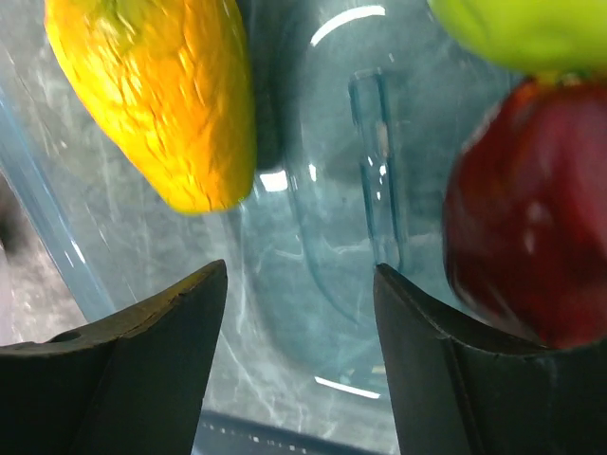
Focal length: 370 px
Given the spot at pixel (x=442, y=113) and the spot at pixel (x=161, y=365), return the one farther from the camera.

spot at pixel (x=442, y=113)

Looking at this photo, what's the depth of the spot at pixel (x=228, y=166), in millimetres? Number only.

148

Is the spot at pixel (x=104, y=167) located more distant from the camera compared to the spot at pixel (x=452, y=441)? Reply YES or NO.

YES

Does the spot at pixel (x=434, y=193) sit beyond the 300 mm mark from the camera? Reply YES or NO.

NO

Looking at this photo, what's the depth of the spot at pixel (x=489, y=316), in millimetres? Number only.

108

